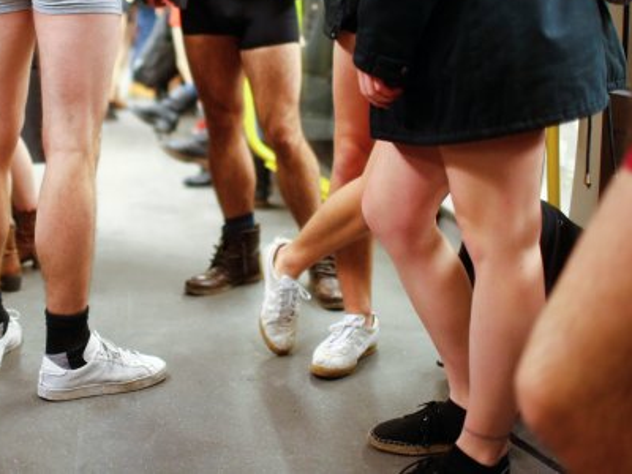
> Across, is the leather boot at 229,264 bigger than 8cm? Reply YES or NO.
YES
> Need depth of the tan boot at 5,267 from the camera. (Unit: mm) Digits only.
3681
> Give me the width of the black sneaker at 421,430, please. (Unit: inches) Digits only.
3.4
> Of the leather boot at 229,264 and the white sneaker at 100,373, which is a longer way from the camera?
leather boot
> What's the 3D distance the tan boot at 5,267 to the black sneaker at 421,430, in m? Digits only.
1.378
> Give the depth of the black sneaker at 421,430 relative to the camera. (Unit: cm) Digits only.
270.8
